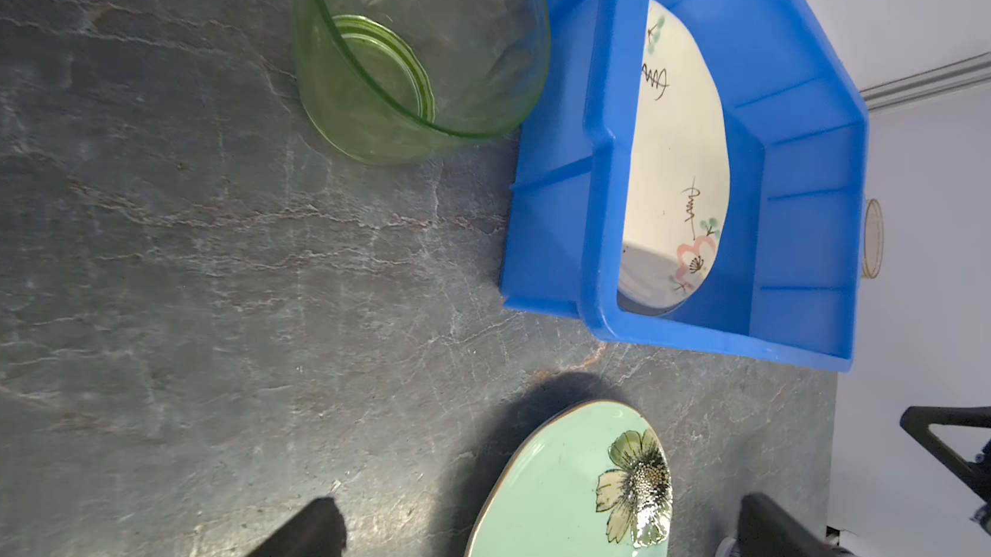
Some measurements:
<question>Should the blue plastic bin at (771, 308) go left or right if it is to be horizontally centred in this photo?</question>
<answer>Left.</answer>
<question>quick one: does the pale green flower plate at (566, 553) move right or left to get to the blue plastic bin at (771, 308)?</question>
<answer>Right.</answer>
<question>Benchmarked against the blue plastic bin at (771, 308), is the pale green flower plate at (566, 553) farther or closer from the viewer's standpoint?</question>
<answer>Closer.</answer>
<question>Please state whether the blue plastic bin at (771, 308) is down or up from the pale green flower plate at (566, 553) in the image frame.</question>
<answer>Up.</answer>
